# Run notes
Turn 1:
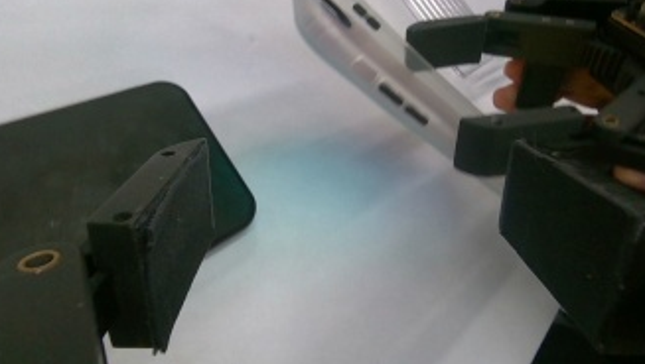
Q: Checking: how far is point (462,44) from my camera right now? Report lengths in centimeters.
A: Roughly 21.1 cm.
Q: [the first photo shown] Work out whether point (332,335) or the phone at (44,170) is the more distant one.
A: Point (332,335).
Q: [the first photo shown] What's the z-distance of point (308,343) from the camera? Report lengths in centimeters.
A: Roughly 19.1 cm.
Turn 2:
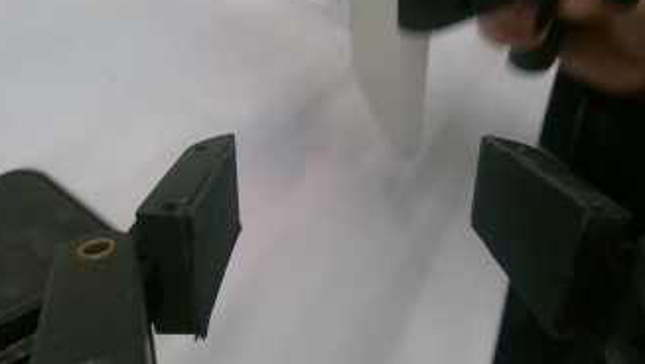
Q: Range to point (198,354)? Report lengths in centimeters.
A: Roughly 17.1 cm.
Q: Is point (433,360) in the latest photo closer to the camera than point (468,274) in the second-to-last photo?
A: Yes.
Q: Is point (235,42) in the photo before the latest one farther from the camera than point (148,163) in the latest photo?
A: Yes.
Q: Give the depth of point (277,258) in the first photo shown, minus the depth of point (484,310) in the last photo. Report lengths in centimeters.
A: -5.6 cm.
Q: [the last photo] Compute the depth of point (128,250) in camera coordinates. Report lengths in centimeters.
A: Roughly 6.7 cm.
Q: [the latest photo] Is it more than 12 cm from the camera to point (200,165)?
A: No.
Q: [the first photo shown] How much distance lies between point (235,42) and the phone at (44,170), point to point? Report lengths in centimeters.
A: Roughly 12.5 cm.
